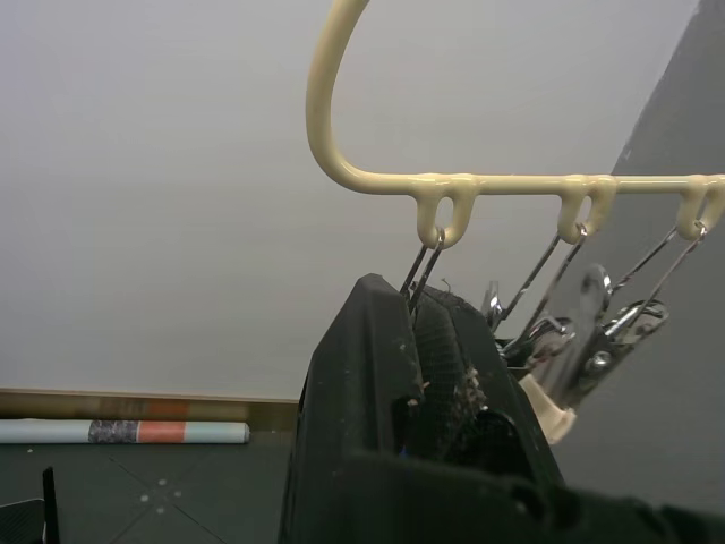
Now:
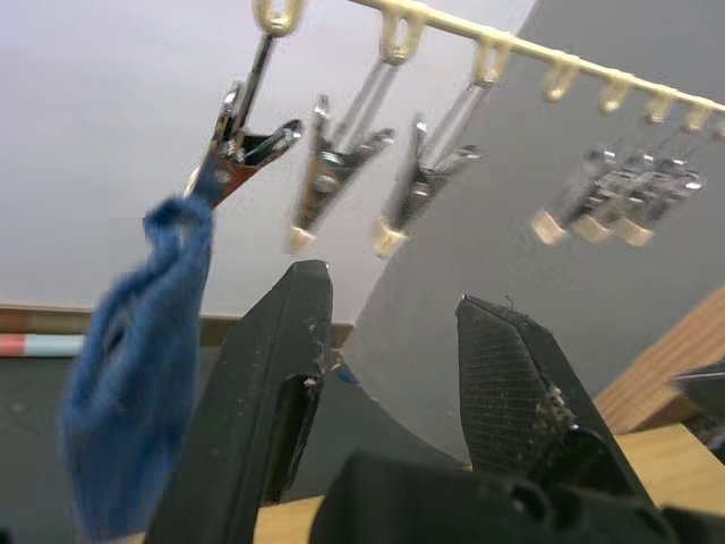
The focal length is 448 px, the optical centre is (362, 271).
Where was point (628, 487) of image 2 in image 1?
on the gripper
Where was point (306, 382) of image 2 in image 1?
on the gripper
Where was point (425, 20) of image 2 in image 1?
moved
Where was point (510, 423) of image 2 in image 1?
on the gripper
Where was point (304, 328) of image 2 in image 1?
on the gripper
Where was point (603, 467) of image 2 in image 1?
on the gripper
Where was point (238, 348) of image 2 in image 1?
on the gripper
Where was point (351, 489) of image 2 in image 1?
on the gripper
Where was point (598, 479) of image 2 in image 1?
on the gripper
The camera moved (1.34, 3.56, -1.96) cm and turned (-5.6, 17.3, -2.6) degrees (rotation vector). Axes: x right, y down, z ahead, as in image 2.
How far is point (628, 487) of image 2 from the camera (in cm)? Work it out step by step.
Same point in image 1: it moves with the camera, so can't triangulate
Estimated depth ≈ 5.9 cm
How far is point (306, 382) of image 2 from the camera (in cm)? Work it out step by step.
Same point in image 1: it moves with the camera, so can't triangulate
Estimated depth ≈ 6.6 cm
